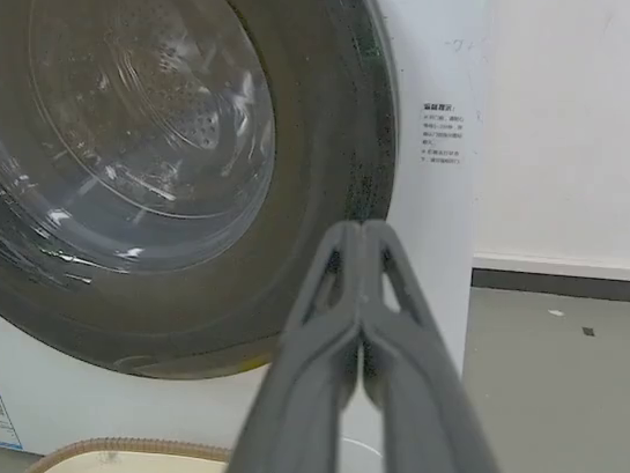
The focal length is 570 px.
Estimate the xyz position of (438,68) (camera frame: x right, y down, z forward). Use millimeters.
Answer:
(86, -118, 391)

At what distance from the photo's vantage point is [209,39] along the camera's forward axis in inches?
18.51

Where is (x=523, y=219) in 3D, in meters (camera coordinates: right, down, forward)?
(0.359, -0.029, 0.963)

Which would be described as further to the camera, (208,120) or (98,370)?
(98,370)

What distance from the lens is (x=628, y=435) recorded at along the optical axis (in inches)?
29.06

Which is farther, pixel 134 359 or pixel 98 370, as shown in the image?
pixel 98 370

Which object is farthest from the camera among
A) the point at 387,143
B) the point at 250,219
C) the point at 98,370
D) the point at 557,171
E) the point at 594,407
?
the point at 557,171

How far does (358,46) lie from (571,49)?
23.73 inches

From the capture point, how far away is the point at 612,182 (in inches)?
35.30

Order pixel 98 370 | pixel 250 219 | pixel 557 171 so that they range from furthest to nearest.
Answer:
pixel 557 171 → pixel 98 370 → pixel 250 219

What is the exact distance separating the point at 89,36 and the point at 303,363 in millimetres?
502

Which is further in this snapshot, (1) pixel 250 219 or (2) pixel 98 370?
(2) pixel 98 370

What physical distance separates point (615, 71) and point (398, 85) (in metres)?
0.59

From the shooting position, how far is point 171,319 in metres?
0.53

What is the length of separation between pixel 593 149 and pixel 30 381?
85.3cm

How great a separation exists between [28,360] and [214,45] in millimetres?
416

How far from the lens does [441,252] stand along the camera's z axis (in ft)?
1.50

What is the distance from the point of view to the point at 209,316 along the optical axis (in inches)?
20.19

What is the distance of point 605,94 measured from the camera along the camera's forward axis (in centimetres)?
83.6

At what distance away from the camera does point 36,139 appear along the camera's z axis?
22.18 inches

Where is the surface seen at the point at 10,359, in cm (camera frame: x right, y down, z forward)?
(-34.0, 13.7, 65.6)

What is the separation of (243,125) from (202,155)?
0.05 m

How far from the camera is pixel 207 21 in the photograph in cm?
45.9
